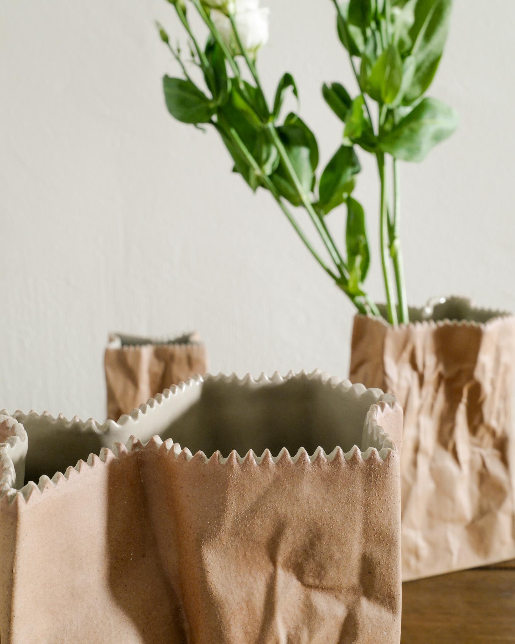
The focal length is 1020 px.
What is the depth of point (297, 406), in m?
0.631
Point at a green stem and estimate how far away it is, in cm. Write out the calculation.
Pixel: (299, 187)
Endpoints: (229, 13), (341, 272)
Apparent size = sqrt((341 - 229)**2 + (272 - 13)**2) = 282 px
Actual size ~ 22.0 cm
Depth = focal length * actual size / apparent size = 1020 * 22.0 / 282 = 79.6 cm
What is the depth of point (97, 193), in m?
1.079
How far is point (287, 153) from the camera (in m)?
0.771
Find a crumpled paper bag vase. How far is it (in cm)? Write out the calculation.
Pixel: (148, 368)
Endpoints: (106, 385), (204, 344)
Apparent size = sqrt((204 - 106)**2 + (385 - 344)**2) = 106 px
Actual size ~ 8.6 cm
Depth = focal length * actual size / apparent size = 1020 * 8.6 / 106 = 82.8 cm
